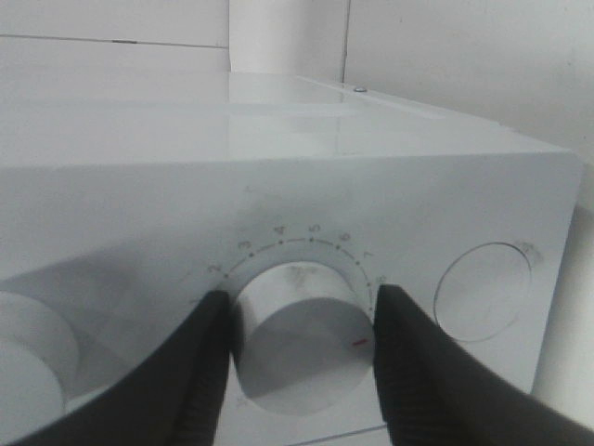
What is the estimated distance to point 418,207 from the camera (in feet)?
0.421

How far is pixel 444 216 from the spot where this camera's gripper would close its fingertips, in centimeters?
5.1

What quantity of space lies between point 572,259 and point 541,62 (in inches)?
2.99

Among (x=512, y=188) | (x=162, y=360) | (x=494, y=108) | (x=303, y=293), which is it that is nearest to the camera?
(x=162, y=360)

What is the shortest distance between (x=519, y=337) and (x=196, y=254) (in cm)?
11.4

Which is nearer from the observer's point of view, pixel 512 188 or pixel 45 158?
pixel 45 158

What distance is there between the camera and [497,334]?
15.3 cm

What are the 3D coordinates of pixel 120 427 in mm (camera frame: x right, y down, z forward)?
(-23, 29, 62)

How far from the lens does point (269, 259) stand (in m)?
0.117

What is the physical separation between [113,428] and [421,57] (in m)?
0.255

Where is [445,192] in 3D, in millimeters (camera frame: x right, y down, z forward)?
(41, -4, 130)

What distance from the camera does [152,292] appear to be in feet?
0.362

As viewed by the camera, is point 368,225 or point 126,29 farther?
point 126,29

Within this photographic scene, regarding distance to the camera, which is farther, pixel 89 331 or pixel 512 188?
pixel 512 188

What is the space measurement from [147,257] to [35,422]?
0.042m

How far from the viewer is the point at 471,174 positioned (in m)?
0.131

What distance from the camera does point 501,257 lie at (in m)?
0.142

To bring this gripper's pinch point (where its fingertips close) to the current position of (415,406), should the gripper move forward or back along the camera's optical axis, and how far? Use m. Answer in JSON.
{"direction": "back", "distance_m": 0.040}

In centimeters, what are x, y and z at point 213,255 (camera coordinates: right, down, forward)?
(-2.0, 1.2, 11.1)

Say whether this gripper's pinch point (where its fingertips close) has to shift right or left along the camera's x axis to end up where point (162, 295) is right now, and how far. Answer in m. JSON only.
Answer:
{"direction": "left", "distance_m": 0.032}

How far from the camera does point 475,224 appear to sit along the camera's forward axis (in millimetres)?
135

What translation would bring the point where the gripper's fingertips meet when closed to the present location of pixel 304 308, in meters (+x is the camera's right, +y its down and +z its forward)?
(0.001, -0.008, -0.016)

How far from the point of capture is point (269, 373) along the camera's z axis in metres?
0.109

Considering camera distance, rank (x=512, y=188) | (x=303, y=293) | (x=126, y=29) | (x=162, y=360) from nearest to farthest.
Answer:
(x=162, y=360)
(x=303, y=293)
(x=512, y=188)
(x=126, y=29)

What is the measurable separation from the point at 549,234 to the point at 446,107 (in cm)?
11.3

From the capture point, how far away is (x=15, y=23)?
63.9 cm

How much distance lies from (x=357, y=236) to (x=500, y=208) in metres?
0.046
